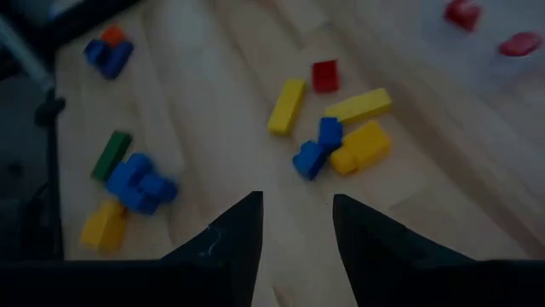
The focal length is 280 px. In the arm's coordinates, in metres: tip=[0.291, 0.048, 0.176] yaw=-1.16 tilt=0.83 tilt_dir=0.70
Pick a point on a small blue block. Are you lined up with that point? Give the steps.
Small blue block: pixel (157, 187)
Spot straight below the gripper: (342, 249)
Gap right in the picture ~ -0.202 m
Gap up in the picture ~ 0.070 m
Picture right, in the arm's axes = (cos(yaw), sin(yaw)) = (cos(-1.16), sin(-1.16)) = (0.399, -0.917)
Picture up, in the arm's axes = (-sin(yaw), cos(yaw)) = (0.917, 0.399)
Move = gap right * picture right + gap up * picture up = -0.202 * (0.399, -0.917) + 0.070 * (0.917, 0.399) = (-0.016, 0.213) m
Goal = tip + move = (0.291, 0.048) + (-0.016, 0.213) = (0.275, 0.261) m
Distance to move = sqrt((-0.016)**2 + 0.213**2) = 0.214 m
Lined up (within 0.02 m)? 0.214 >= 0.02, so no
